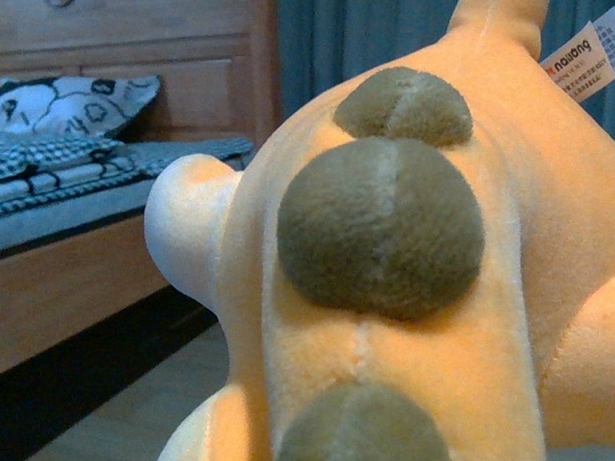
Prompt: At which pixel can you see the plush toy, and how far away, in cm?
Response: 422,309, 6.0 centimeters

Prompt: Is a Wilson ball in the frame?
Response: No

